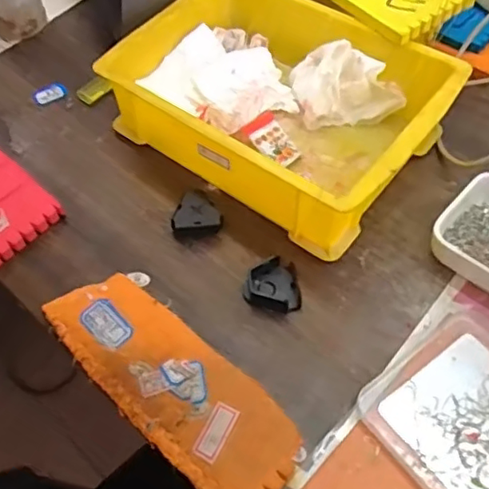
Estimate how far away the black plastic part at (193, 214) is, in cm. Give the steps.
Edge pixels: (171, 217), (222, 217)
Actual size ≈ 4.0 cm
Apparent size = 222 − 171 = 51 px
Focal length ≈ 600 px
Distance = focal length × actual size ÷ apparent size = 600 × 4.0 ÷ 51 = 47.1 cm
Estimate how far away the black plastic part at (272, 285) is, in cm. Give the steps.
Edge pixels: (242, 289), (300, 289)
Actual size ≈ 4.1 cm
Apparent size = 300 − 242 = 58 px
Distance = focal length × actual size ÷ apparent size = 600 × 4.1 ÷ 58 = 42.4 cm
